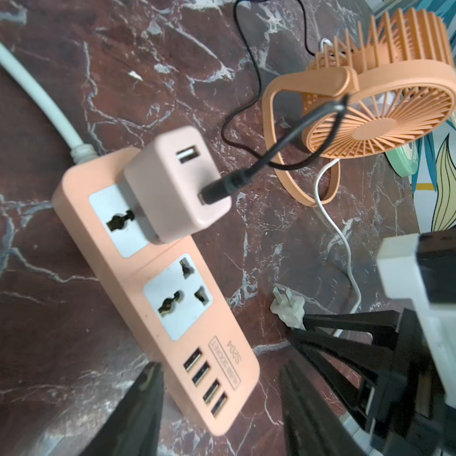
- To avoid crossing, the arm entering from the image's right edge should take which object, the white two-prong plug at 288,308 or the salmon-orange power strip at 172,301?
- The white two-prong plug
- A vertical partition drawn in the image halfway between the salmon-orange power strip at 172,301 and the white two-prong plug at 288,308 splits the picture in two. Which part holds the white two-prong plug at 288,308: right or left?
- Right
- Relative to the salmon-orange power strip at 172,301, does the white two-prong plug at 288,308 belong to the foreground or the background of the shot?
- The background
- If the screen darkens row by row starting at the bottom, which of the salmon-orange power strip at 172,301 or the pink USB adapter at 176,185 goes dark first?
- The salmon-orange power strip
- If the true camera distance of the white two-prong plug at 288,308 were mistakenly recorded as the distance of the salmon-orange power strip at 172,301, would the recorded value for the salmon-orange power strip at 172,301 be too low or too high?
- Too high
